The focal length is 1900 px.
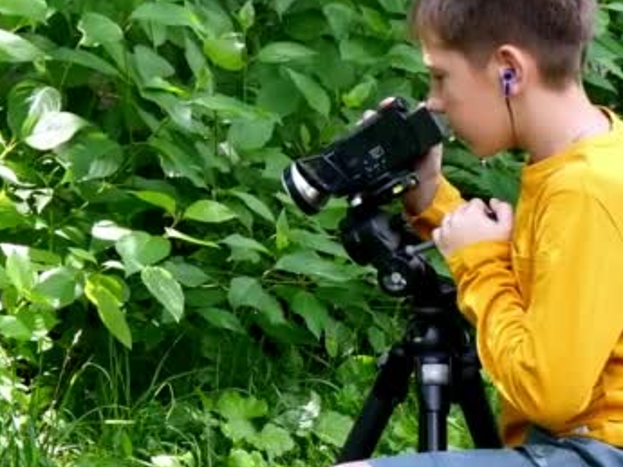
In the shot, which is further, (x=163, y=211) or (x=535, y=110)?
(x=163, y=211)

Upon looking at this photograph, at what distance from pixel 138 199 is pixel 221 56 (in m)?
0.40

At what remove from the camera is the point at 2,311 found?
423 centimetres

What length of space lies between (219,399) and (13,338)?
659 millimetres

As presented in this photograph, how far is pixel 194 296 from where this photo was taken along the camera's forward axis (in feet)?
15.2

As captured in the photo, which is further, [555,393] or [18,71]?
[18,71]

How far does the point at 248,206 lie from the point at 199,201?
0.14 m

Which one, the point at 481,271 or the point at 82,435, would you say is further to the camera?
the point at 82,435

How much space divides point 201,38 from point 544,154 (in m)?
1.72

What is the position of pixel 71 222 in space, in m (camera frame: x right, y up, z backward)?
(-0.57, 0.03, -4.52)

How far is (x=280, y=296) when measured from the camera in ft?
15.6

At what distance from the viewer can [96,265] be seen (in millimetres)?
4398

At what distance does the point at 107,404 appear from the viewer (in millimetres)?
4598

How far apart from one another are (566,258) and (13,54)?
1660mm

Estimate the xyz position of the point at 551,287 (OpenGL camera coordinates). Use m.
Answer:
(0.35, -0.08, -2.79)

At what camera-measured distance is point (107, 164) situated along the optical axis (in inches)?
174

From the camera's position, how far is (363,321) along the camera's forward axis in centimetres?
497

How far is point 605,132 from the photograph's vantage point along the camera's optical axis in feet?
9.69

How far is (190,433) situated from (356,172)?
1698mm

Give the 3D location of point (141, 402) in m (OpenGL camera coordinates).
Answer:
(-0.41, -0.41, -4.63)

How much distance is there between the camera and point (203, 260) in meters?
4.72
